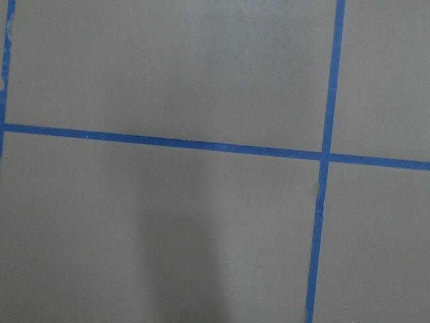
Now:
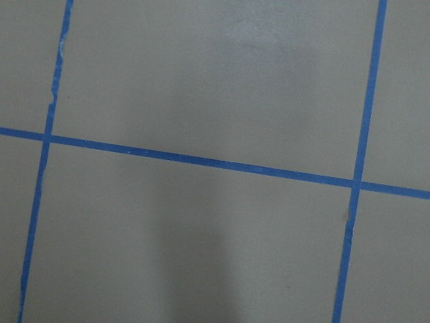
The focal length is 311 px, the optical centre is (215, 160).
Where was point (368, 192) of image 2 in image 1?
[336, 164]
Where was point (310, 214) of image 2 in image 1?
[279, 190]
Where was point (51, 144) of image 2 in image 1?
[5, 133]
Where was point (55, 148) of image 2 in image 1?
[11, 137]
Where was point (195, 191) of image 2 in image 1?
[158, 173]
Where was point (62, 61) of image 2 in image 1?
[10, 44]
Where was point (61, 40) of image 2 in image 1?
[8, 21]
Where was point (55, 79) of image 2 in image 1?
[5, 63]
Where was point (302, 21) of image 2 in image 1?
out of view
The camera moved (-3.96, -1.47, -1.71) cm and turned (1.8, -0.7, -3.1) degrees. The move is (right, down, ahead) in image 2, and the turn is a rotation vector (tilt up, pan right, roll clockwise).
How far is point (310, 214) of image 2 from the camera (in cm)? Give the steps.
In image 1: (279, 190)
Lens distortion: small
Without the rotation = (279, 190) rotated by (-1.8, 0.7, 3.1) degrees = (281, 204)
Parallax in x = 281 - 310 = -29 px
Pixels from centre = 281 - 215 = 66 px
Depth = (focal length · move right - pixels from centre · move ahead) / parallax = (311 · (-3.96) - 66 · (-1.71)) / (-29) = (-1231.56 - (-112.86)) / (-29) = -1118.7 / (-29) = 38.6 cm
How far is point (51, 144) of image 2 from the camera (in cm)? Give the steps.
In image 1: (5, 133)
Lens distortion: small
Without the rotation = (5, 133) rotated by (-1.8, 0.7, 3.1) degrees = (13, 132)
Parallax in x = 13 - 51 = -38 px
Pixels from centre = 13 - 215 = -202 px
Depth = (focal length · move right - pixels from centre · move ahead) / parallax = (311 · (-3.96) - (-202) · (-1.71)) / (-38) = (-1231.56 - 345.42) / (-38) = -1576.98 / (-38) = 41.5 cm
